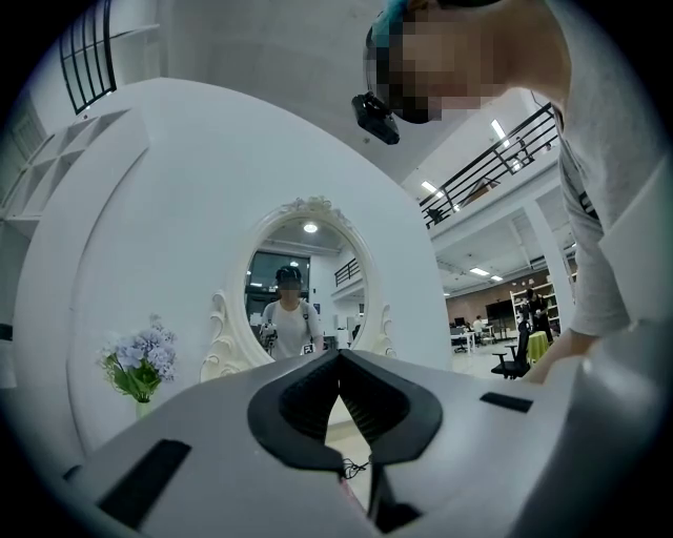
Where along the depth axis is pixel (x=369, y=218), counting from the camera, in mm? I'd say 816 millimetres.
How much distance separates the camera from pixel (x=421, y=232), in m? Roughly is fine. Maybe 1.06 metres.
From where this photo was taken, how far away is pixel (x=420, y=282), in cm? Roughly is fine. Roughly 85 centimetres from the viewpoint.
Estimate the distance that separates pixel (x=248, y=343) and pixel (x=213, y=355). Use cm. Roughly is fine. Just about 11 centimetres.
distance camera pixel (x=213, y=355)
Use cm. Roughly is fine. Somewhere near 34 centimetres.
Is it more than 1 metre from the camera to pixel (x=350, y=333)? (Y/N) N
